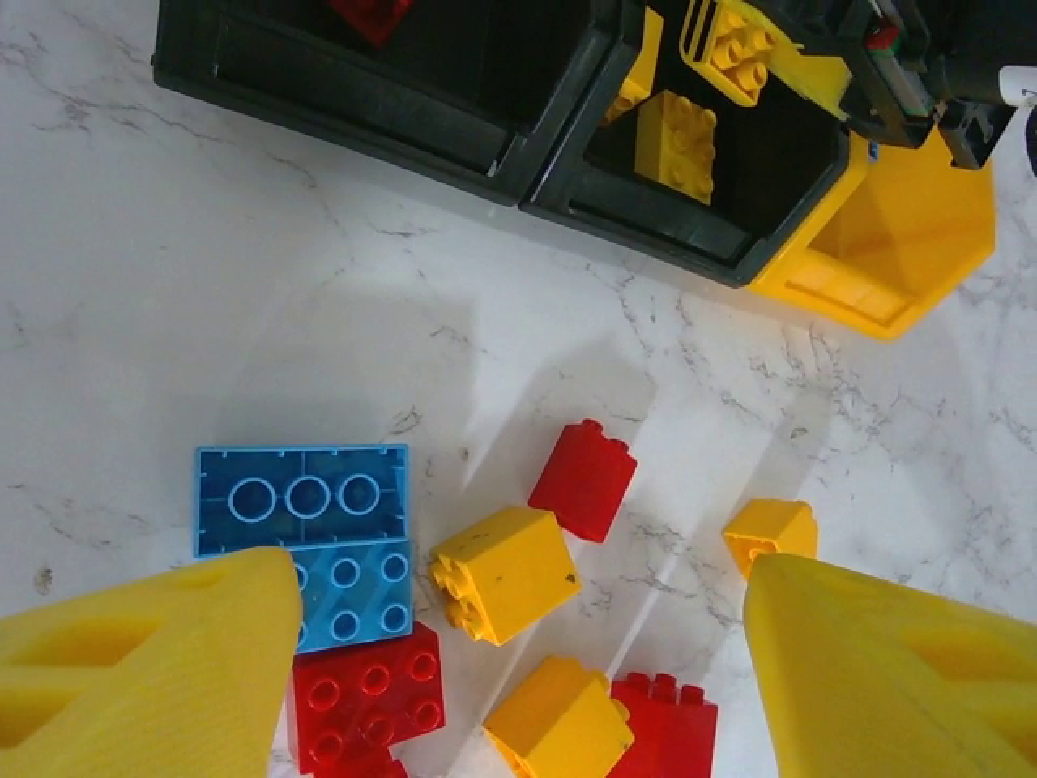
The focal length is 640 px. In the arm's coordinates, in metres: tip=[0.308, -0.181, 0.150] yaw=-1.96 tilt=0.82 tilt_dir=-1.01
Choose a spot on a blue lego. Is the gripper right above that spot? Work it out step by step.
Blue lego: pixel (308, 543)
Going straight down, the gripper lands at: (319, 517)
Gap right in the image ~ -0.005 m
Gap up in the image ~ -0.007 m
Image right, in the arm's axes = (cos(yaw), sin(yaw)) = (cos(-1.96), sin(-1.96)) = (-0.379, -0.925)
Image up, in the arm's axes = (-sin(yaw), cos(yaw)) = (0.925, -0.379)
Move = gap right * image right + gap up * image up = -0.005 * (-0.379, -0.925) + (-0.007) * (0.925, -0.379) = (-0.005, 0.007) m
Goal = tip + move = (0.308, -0.181) + (-0.005, 0.007) = (0.303, -0.174) m
Distance to move = sqrt((-0.005)**2 + 0.007**2) = 0.009 m
Lined up (within 0.02 m)? 0.009 < 0.02, so yes
